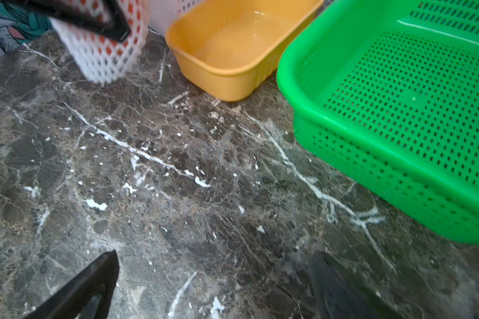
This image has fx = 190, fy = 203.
Which image direction, left or right, takes a centred tool toward the green basket located at (386, 72)? -> right
Taking max over x of the image's centre point and the green basket located at (386, 72), which would be picked, the centre or the object? -> the object
